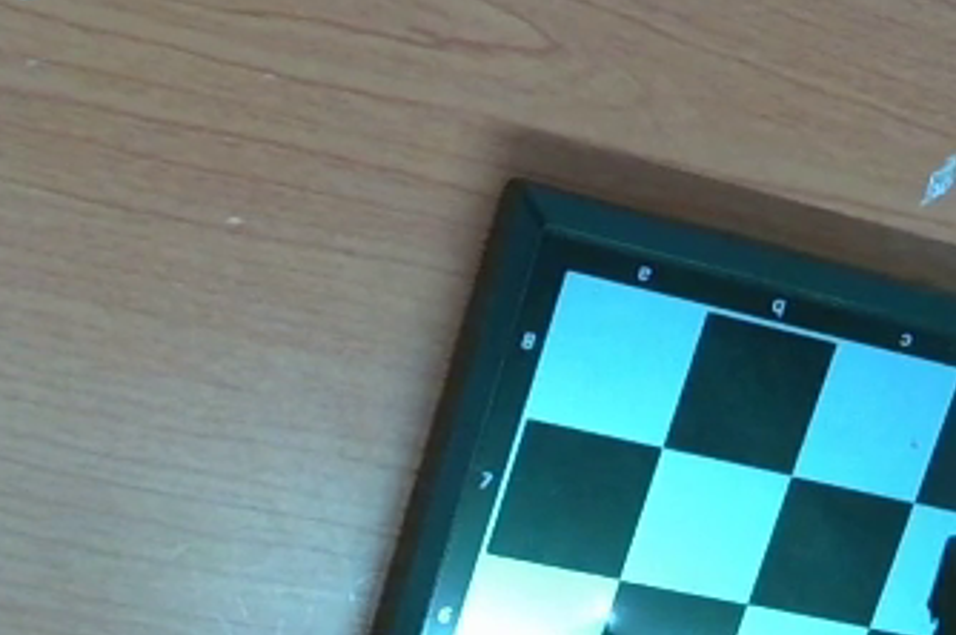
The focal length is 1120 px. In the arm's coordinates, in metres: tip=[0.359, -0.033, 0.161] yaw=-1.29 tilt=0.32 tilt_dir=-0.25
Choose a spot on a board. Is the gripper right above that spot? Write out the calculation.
Board: pixel (714, 450)
Where the gripper would land: (301, 257)
Gap right in the picture ≈ 0.088 m
Gap up in the picture ≈ -0.043 m
Picture right, in the arm's axes = (cos(yaw), sin(yaw)) = (cos(-1.29), sin(-1.29)) = (0.277, -0.961)
Picture up, in the arm's axes = (-sin(yaw), cos(yaw)) = (0.961, 0.277)
Move = gap right * picture right + gap up * picture up = 0.088 * (0.277, -0.961) + (-0.043) * (0.961, 0.277) = (-0.017, -0.096) m
Target = tip + move = (0.359, -0.033) + (-0.017, -0.096) = (0.342, -0.129) m
Distance to move = sqrt((-0.017)^2 + (-0.096)^2) = 0.097 m
Lined up (within 0.02 m)? 0.097 >= 0.02, so no
